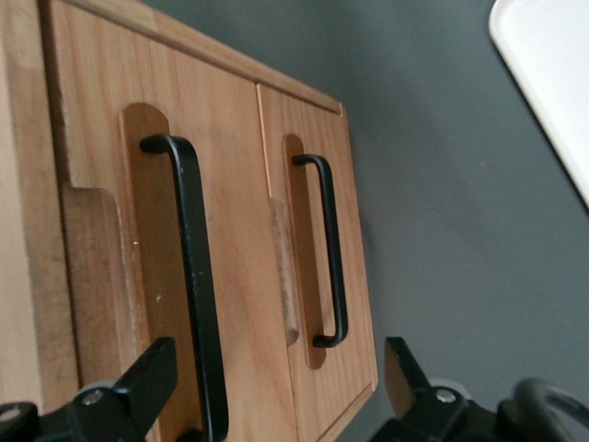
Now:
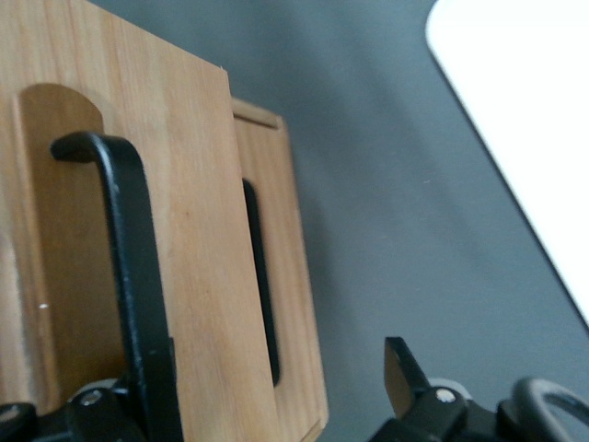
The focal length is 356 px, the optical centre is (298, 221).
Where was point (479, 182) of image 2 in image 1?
[536, 165]
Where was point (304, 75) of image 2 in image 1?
[365, 64]
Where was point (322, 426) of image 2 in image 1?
[373, 389]
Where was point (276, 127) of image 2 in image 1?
[338, 113]
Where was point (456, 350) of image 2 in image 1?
[505, 322]
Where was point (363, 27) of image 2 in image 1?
[426, 17]
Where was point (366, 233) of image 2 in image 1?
[422, 212]
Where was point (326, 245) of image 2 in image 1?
[381, 223]
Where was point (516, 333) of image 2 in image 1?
[567, 307]
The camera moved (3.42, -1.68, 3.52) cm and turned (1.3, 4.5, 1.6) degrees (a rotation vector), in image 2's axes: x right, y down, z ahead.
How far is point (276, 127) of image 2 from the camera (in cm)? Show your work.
In image 1: (338, 113)
Lens distortion: small
Corrected for the turn = (338, 113) rotated by (-1.3, -4.5, -1.6) degrees = (307, 122)
Shift in x = 307 - 276 = 31 px
Pixels from centre = 307 - 298 = 9 px
Depth = (focal length * move right - pixels from centre * move ahead) / shift = (356 * 3.42 - 9 * 3.52) / 31 = (1217.52 - 31.68) / 31 = 1185.84 / 31 = 38.3 cm
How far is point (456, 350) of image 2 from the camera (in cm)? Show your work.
In image 1: (505, 322)
Lens distortion: small
Corrected for the turn = (505, 322) rotated by (-1.3, -4.5, -1.6) degrees = (473, 321)
Shift in y = 321 - 350 = -29 px
Pixels from centre = 321 - 221 = 100 px
Depth = (focal length * move down - pixels from centre * move ahead) / shift = (356 * (-1.68) - 100 * 3.52) / (-29) = (-598.08 - 352) / (-29) = -950.08 / (-29) = 32.8 cm
